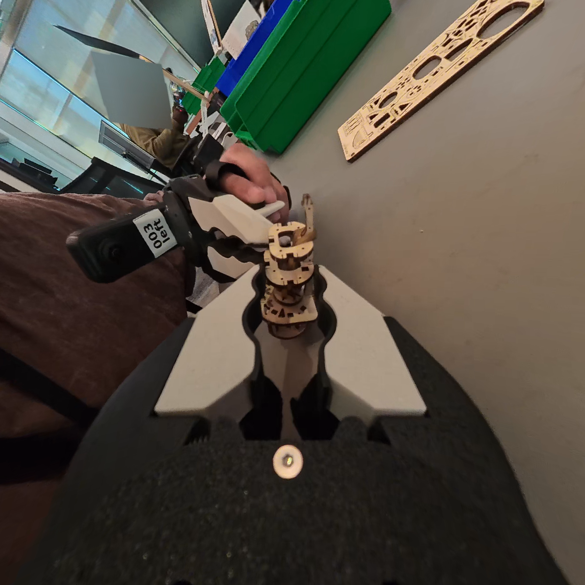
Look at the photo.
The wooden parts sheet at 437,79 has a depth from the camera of 0.222 meters.
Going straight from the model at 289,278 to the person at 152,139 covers 2.177 meters.
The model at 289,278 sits 0.140 meters from the camera.
